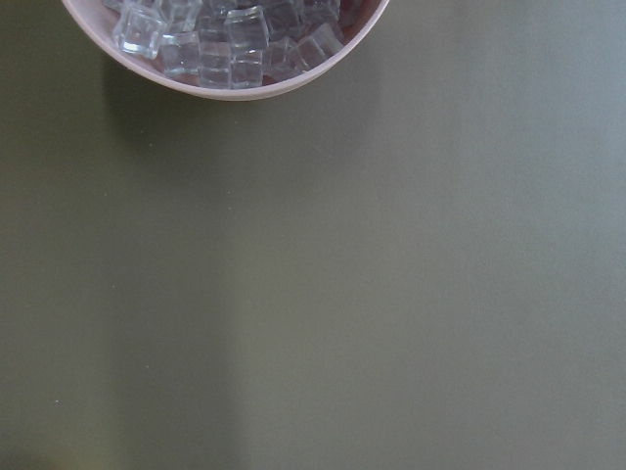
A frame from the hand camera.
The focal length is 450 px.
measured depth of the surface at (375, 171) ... 13.6 in
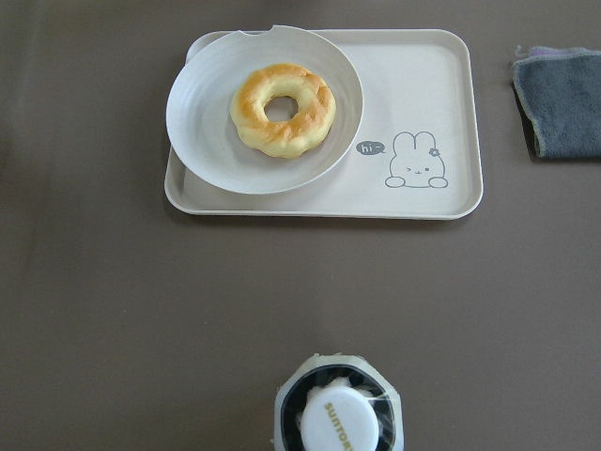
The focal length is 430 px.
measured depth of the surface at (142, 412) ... 14.5 in
